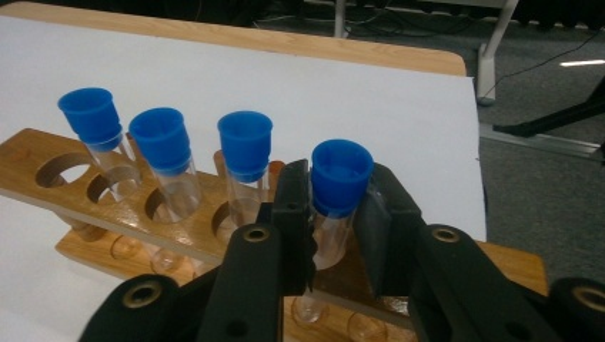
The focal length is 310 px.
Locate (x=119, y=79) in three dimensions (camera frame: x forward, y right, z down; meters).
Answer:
(0.351, -0.208, -0.104)

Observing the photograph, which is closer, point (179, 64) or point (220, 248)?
point (220, 248)

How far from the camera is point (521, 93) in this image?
4.389 ft

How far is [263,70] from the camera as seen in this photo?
1.161ft

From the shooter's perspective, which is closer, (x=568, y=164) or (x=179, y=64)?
(x=179, y=64)

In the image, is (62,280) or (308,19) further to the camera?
(308,19)

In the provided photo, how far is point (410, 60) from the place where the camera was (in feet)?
1.297

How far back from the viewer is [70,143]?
152 millimetres

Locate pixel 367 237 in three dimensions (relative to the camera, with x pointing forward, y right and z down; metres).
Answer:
(0.085, 0.018, 0.018)

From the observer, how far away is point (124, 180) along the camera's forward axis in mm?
127

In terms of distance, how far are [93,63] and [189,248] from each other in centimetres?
37.8

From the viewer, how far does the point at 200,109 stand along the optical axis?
30.9 centimetres

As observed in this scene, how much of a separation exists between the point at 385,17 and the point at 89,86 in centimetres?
188.5

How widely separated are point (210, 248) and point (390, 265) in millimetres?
65

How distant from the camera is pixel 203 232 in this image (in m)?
0.116

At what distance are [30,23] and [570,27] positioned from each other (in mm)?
2301

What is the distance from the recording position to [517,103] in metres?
1.294
